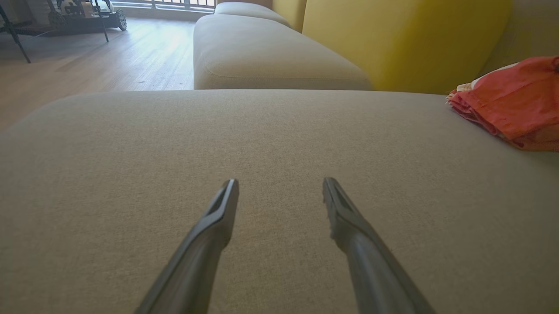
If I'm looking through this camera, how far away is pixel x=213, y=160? 0.224 meters.
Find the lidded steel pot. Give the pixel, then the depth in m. Can't see any lidded steel pot.
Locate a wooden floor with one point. x=87, y=61
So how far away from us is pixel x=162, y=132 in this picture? 0.255 meters.
